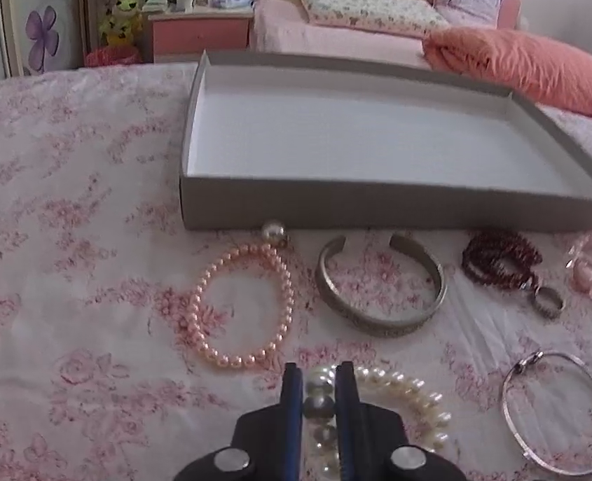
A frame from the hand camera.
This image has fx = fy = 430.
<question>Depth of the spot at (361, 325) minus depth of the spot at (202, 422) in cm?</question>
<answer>4.2 cm</answer>
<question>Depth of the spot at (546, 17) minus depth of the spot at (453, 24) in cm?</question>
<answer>35.9 cm</answer>
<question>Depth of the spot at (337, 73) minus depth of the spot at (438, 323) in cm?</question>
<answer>18.6 cm</answer>
